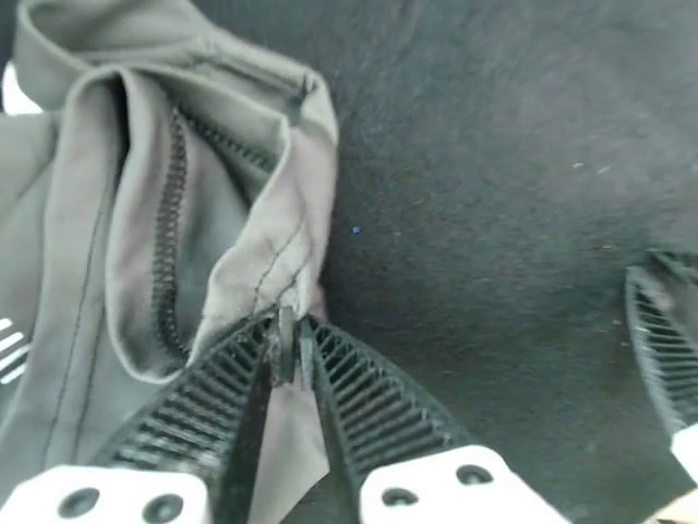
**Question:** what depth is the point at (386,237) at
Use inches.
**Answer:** The depth is 7.4 inches.

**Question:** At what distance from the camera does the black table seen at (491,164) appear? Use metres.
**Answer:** I'd say 0.180 metres.

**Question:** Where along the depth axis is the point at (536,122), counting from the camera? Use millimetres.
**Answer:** Looks like 176 millimetres.

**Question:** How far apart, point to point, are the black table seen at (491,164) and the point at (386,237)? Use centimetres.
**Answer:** About 4.6 centimetres.

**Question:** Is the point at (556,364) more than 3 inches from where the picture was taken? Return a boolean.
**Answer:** True

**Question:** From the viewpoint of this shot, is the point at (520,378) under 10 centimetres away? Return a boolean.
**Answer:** False

